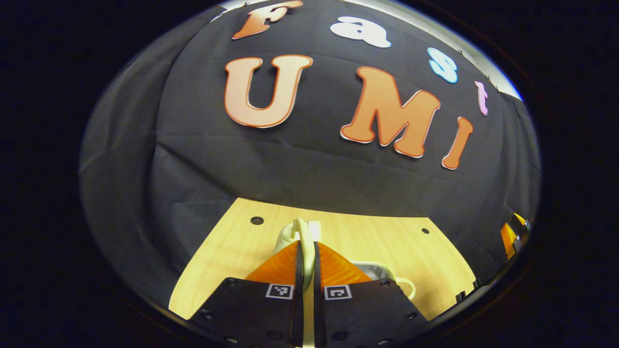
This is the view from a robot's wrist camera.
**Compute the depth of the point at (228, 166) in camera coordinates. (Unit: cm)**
About 62.9 centimetres.

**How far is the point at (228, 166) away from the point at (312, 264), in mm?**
About 653 millimetres.

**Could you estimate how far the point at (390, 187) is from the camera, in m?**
About 0.687 metres.

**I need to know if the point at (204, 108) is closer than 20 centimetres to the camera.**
Nope.

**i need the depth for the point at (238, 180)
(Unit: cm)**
About 66.8 centimetres.

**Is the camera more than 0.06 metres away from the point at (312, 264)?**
Yep.

